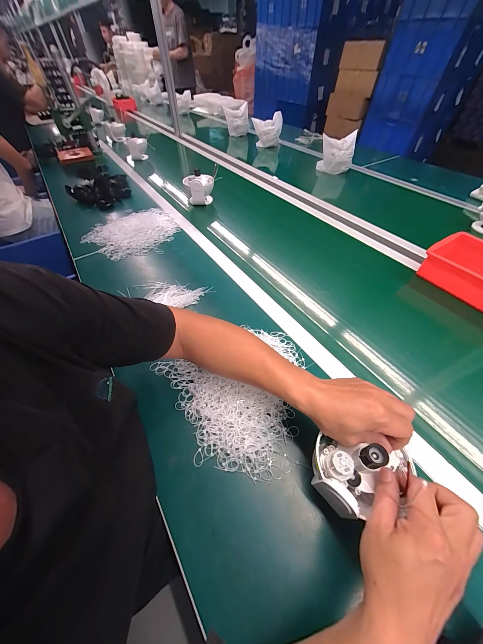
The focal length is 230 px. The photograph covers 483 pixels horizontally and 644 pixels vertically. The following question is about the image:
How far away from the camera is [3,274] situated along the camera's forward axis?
0.20 meters

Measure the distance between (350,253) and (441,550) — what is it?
76.0 centimetres

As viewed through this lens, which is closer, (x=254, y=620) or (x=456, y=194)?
(x=254, y=620)

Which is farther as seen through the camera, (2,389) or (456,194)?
(456,194)

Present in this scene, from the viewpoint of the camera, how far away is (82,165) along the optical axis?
1094mm

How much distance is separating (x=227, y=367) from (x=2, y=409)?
0.755 ft

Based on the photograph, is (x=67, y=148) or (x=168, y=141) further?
(x=168, y=141)

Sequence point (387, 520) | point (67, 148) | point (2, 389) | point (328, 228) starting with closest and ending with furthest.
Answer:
point (2, 389), point (387, 520), point (328, 228), point (67, 148)

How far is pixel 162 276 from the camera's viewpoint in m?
0.65

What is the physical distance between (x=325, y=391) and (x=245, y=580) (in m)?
0.24

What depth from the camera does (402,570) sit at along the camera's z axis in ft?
0.64

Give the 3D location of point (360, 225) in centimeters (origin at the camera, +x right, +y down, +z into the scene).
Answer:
(41.7, -33.4, 78.7)

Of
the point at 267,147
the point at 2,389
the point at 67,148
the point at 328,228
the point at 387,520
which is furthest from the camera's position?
the point at 267,147

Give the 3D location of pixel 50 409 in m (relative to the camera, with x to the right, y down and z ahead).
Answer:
(-0.172, 0.080, 0.204)

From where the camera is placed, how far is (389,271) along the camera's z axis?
68.4 cm

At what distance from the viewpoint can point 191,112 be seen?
1902 mm

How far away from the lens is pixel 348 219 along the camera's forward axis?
81.7cm

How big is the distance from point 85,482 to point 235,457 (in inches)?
7.74

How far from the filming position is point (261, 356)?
320mm

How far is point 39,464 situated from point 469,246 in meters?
0.92

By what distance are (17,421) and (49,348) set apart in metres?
0.06

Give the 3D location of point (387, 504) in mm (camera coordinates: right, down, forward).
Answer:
(154, 193, 236)

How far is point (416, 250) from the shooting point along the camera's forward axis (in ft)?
2.27
